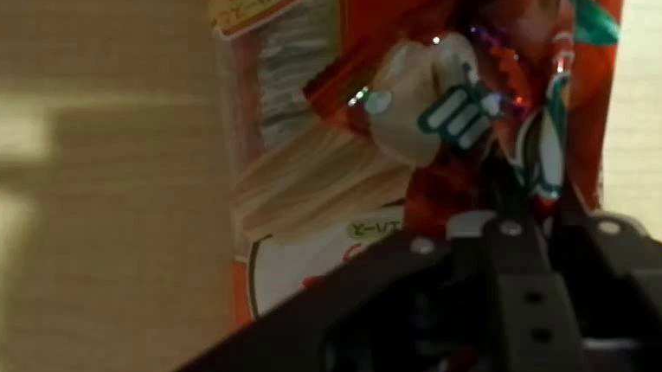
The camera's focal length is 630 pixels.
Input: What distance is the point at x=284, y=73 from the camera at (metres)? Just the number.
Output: 0.210
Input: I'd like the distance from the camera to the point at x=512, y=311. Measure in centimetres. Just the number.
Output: 9.4
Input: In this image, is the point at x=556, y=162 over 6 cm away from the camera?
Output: Yes
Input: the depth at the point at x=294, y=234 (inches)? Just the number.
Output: 8.9
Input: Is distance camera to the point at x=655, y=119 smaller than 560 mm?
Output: Yes
